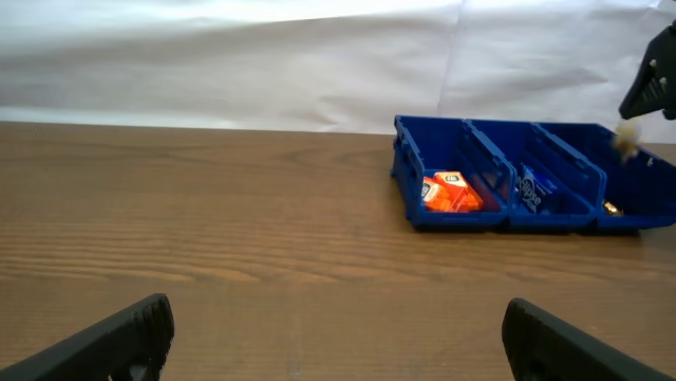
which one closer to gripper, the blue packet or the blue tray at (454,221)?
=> the blue tray
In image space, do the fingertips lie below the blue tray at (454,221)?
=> yes
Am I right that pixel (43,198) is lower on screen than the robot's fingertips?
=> no
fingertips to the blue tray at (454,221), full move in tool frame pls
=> right: 117 mm, down: 118 mm, forward: 251 mm
